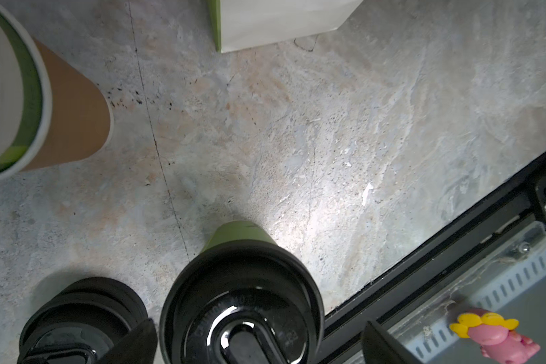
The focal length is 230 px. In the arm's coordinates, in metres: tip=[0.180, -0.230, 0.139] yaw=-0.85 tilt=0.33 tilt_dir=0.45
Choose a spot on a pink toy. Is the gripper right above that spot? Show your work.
Pink toy: at (510, 348)
Where the gripper would land: (254, 312)
Gap right in the picture ≈ 0.273 m
Gap up in the picture ≈ -0.112 m
Picture right, in the arm's axes = (cos(yaw), sin(yaw)) = (cos(-0.85), sin(-0.85)) = (0.660, -0.751)
Picture up, in the arm's axes = (-sin(yaw), cos(yaw)) = (0.751, 0.660)
Move = gap right × picture right + gap up × picture up = 0.273 × (0.660, -0.751) + (-0.112) × (0.751, 0.660) = (0.096, -0.279) m
New position = tip + move = (0.180, -0.230) + (0.096, -0.279) = (0.276, -0.509) m
Distance to move = √(0.096² + (-0.279)²) = 0.295 m
Lined up (within 0.02 m)? 0.295 ≥ 0.02, so no
